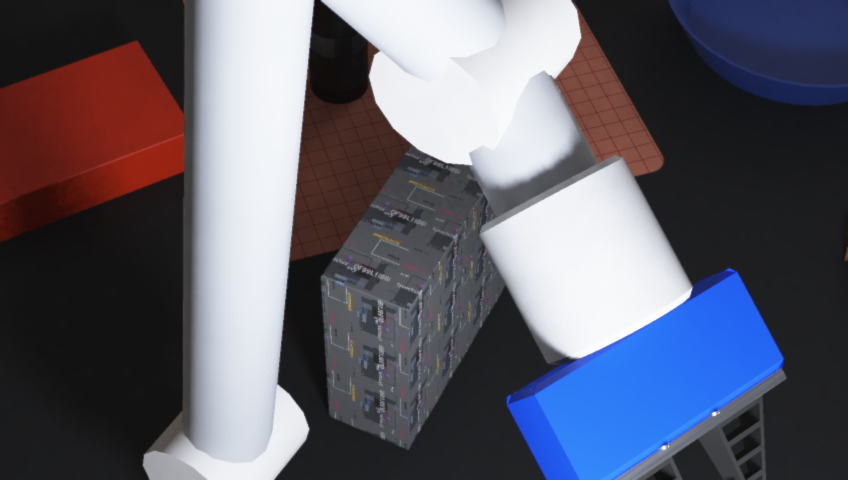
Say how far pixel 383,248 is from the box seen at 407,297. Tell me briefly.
The distance is about 4.3 cm.
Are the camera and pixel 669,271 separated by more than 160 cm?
no
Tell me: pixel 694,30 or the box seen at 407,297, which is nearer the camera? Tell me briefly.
The box seen at 407,297, by the look of it.
